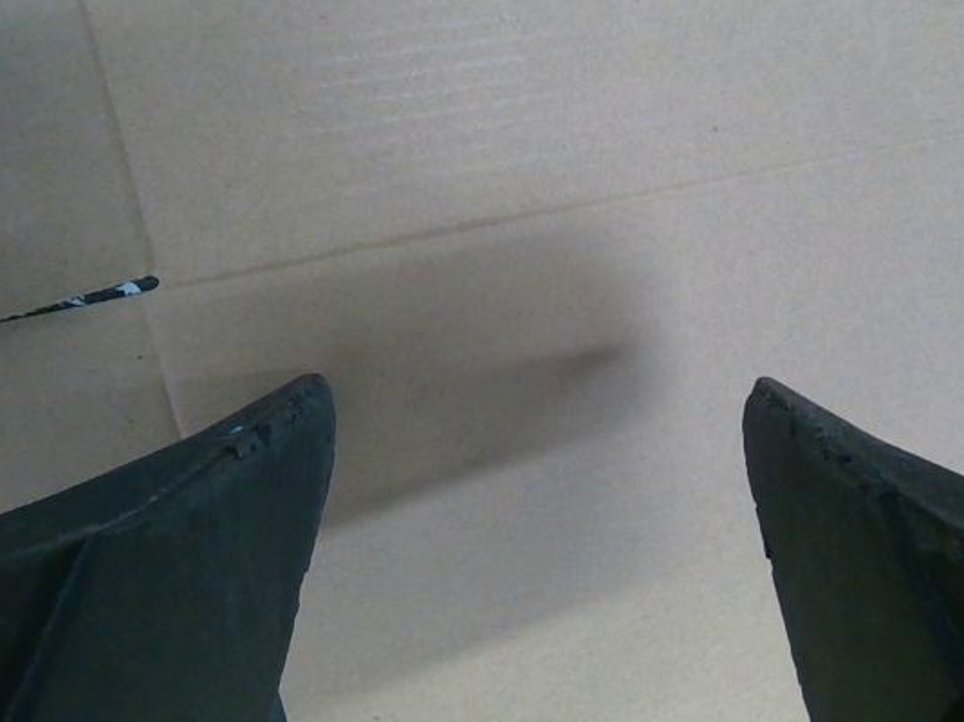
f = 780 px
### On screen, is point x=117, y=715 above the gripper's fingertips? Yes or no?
No.

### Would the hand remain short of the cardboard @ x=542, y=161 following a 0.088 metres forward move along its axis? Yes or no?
No.

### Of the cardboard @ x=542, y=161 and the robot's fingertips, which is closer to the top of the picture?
The cardboard @ x=542, y=161.

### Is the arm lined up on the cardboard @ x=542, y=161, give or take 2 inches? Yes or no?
Yes.

